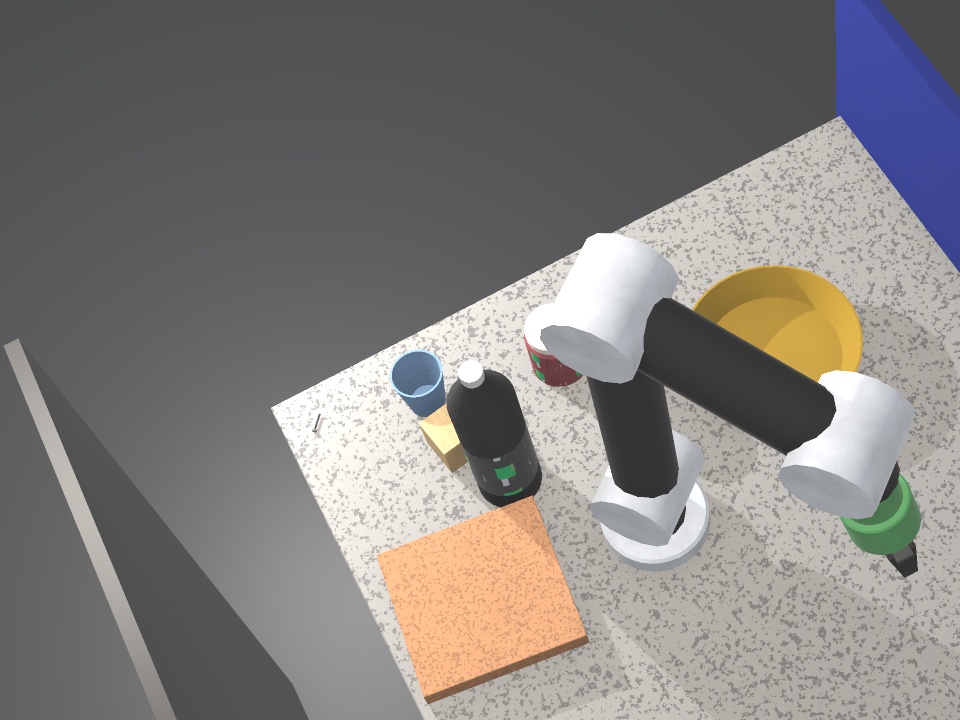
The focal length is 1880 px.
<question>How far is the box at pixel (481, 600) from where the picture was taken? A rough figure will do.</question>
<answer>About 2.4 meters.</answer>
<question>I'm checking: the cup at pixel (419, 381) further than 1 meter from the camera?</question>
<answer>Yes.</answer>
<question>Depth reading at the surface at (629, 298)? A rough figure will do.</question>
<answer>About 1.9 meters.</answer>
<question>Give me the direct distance from the box at pixel (481, 600) to the cup at pixel (419, 381). A rough figure will do.</question>
<answer>About 0.3 meters.</answer>
<question>Give me the depth of the bottle at pixel (493, 435). A rough figure will do.</question>
<answer>About 2.3 meters.</answer>
<question>Estimate the distance between the camera and the surface at (652, 551). A rough figure will do.</question>
<answer>About 2.4 meters.</answer>
<question>I want to know how far the surface at (754, 296) is from the camera. A rough figure will do.</question>
<answer>About 2.6 meters.</answer>
<question>So how far away from us is the surface at (663, 541) in this picture? A rough figure will do.</question>
<answer>About 2.3 meters.</answer>
